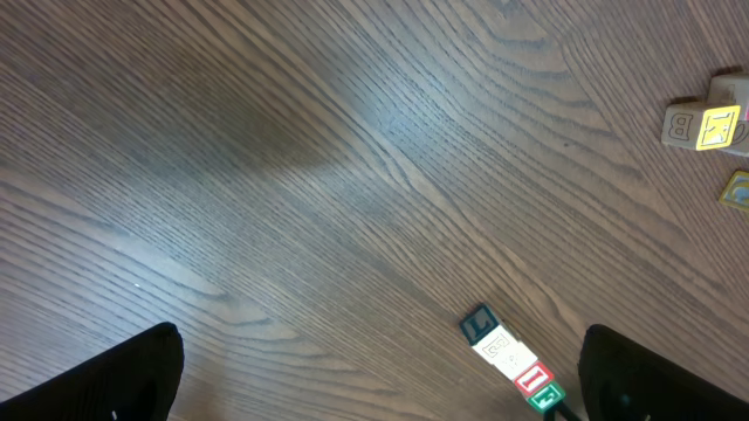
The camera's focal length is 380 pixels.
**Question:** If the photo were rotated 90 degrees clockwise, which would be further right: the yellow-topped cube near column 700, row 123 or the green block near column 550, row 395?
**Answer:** the yellow-topped cube

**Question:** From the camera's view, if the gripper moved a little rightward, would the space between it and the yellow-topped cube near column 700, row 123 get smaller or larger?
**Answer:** smaller

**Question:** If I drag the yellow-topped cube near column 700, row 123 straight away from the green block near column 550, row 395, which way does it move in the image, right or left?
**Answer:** right

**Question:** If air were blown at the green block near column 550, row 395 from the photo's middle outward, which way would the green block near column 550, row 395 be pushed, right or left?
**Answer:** right

